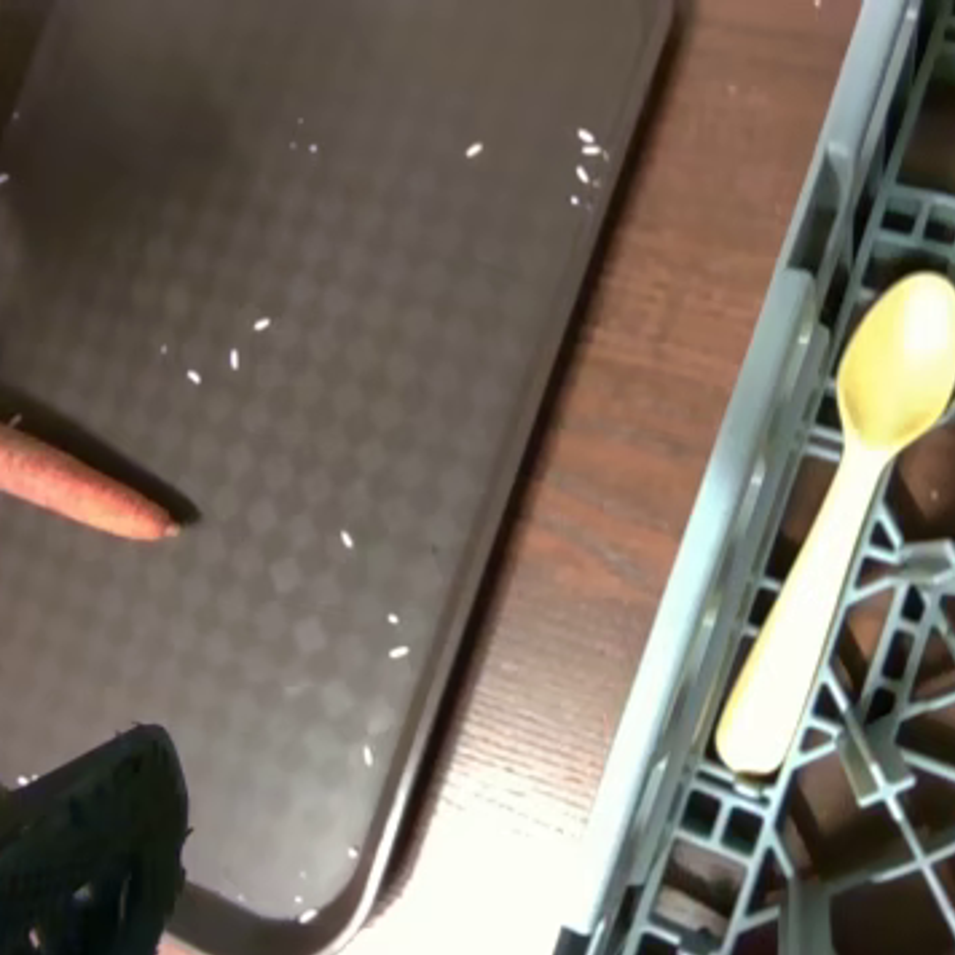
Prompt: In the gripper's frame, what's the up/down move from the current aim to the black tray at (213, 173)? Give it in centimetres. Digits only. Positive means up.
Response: 3.8

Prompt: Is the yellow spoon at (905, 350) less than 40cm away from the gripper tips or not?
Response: yes

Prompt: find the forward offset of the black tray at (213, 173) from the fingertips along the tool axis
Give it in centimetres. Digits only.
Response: 30.3

